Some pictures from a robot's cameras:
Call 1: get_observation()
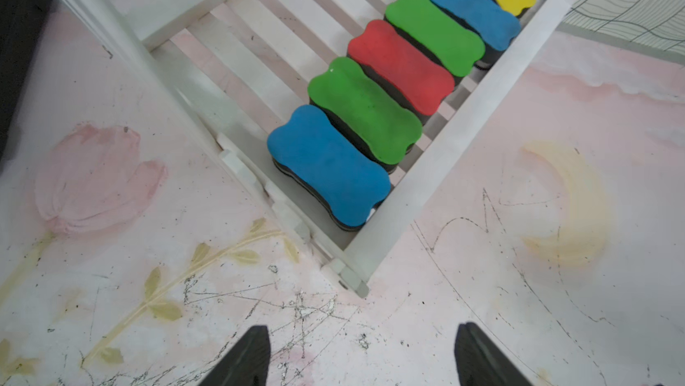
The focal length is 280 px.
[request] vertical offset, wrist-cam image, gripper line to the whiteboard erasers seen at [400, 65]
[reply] Up: 7.0 centimetres
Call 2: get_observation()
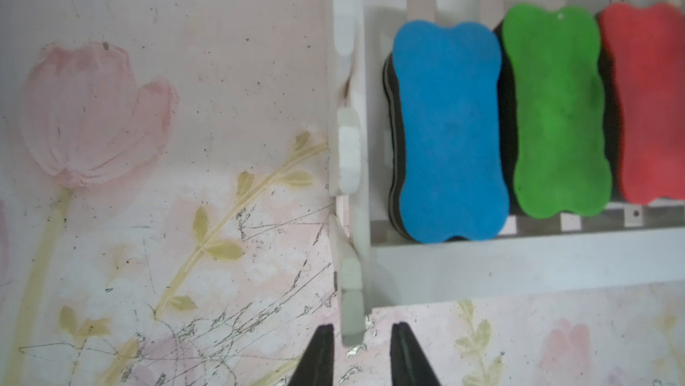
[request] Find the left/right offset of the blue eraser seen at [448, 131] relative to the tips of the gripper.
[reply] Right: 2.9 centimetres
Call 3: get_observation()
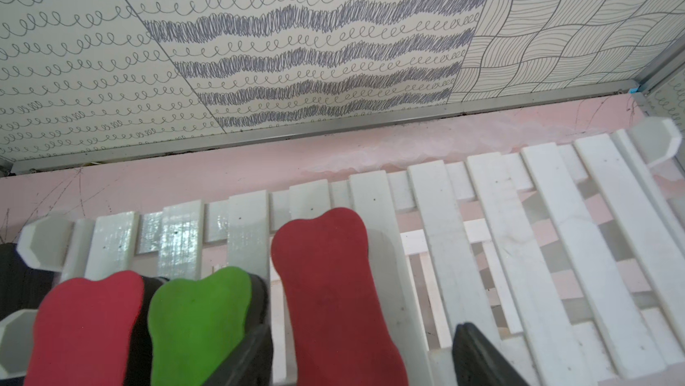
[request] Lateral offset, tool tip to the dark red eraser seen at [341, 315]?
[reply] Left: 0.8 centimetres
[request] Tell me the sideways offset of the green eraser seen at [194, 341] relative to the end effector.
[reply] Left: 5.8 centimetres
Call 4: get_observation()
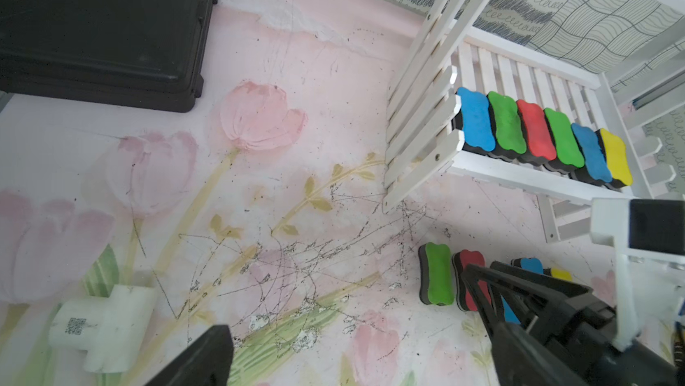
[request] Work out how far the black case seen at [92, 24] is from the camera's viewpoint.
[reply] 28.7 centimetres
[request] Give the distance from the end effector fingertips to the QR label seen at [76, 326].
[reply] 26.2 centimetres
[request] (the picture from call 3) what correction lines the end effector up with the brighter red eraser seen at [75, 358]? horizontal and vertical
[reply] Left: 9.8 centimetres, down: 0.4 centimetres
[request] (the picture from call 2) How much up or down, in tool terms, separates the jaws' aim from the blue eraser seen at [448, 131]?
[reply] Up: 6.1 centimetres
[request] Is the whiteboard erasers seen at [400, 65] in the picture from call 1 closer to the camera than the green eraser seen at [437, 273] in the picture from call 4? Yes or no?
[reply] Yes
